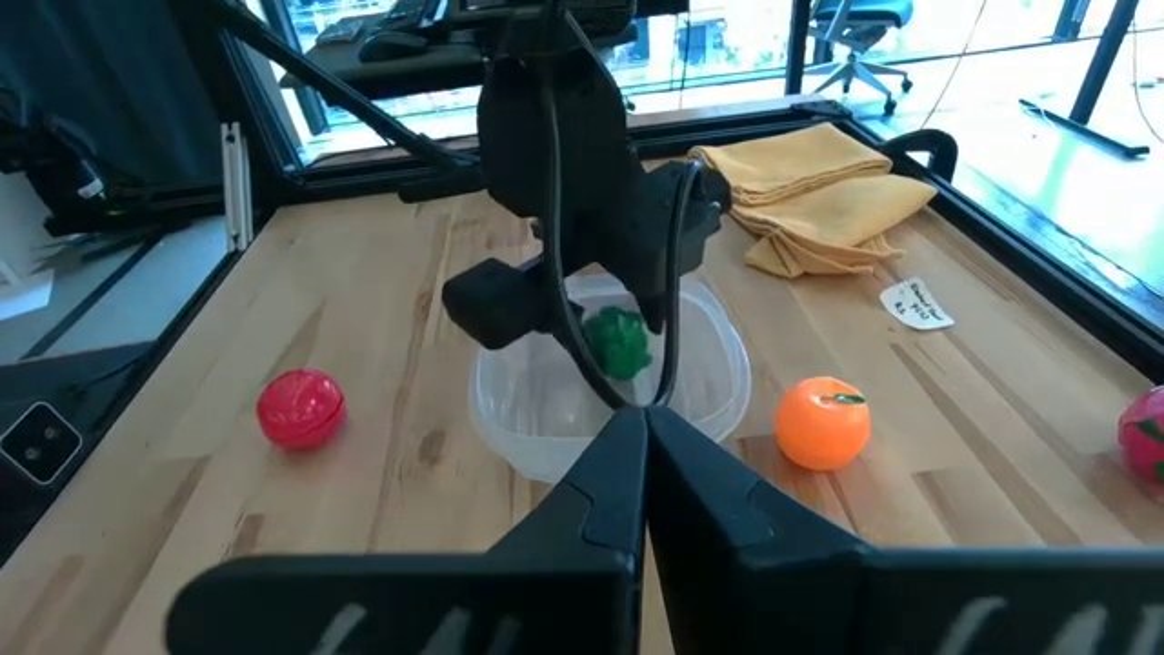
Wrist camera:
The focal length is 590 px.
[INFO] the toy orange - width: 5.0 cm
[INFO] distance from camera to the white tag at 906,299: 47.4 cm
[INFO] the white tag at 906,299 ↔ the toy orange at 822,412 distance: 20.5 cm
